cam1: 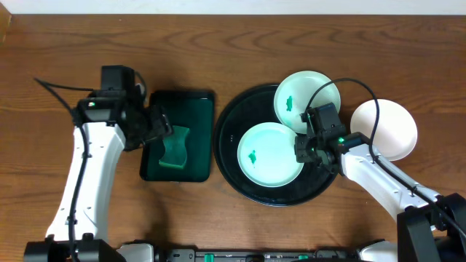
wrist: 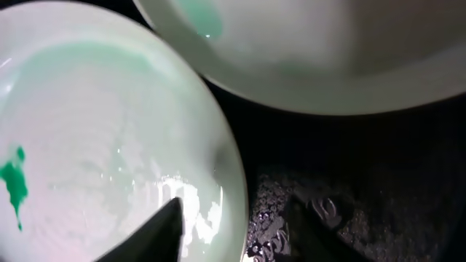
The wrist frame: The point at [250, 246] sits 5 inches from the camera.
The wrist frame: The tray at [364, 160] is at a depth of 4 inches.
